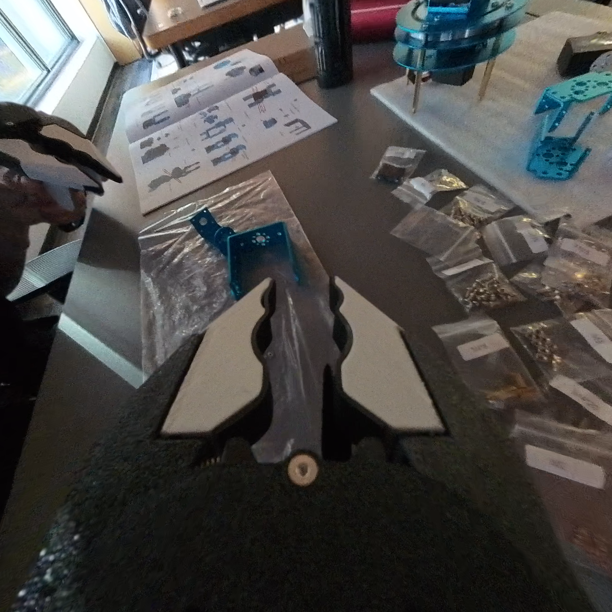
Question: Figure out whether the point at (352, 304) or the point at (384, 211) is nearer the camera.
Answer: The point at (352, 304)

Question: Which of the point at (352, 175) or the point at (396, 10) is the shorter distance from the camera?
Answer: The point at (352, 175)

Question: Estimate how far from the lens the point at (577, 219) is. Give it in centimetres.
Answer: 19.7 centimeters

Question: Guess how far the point at (550, 1) is from the lens. Give it in centimetres.
Answer: 38.2 centimeters

Question: Could you work out the distance between the point at (550, 1) and the point at (396, 10) in centimetres?
Answer: 22.8 centimeters

Question: Less than 8.1 centimeters between the lens and the point at (524, 460)? Write 1 for yes and 0 for no.
Answer: 0

Question: Tell me the distance between the point at (352, 304) and the point at (577, 219). Give it in centimetres.
Answer: 21.8 centimeters

Question: Distance, the point at (352, 175) to the point at (384, 211) in centimetres?
Answer: 6.8 centimeters

